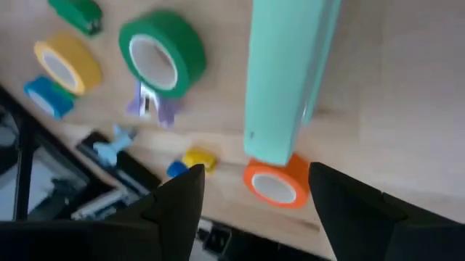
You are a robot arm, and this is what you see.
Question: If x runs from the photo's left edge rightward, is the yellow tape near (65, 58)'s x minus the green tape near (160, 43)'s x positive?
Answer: no

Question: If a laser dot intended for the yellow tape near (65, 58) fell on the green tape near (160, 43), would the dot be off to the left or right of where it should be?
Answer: right

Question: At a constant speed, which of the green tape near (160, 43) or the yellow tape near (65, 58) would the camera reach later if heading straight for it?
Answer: the yellow tape

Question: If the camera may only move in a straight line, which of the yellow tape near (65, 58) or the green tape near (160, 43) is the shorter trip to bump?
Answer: the green tape

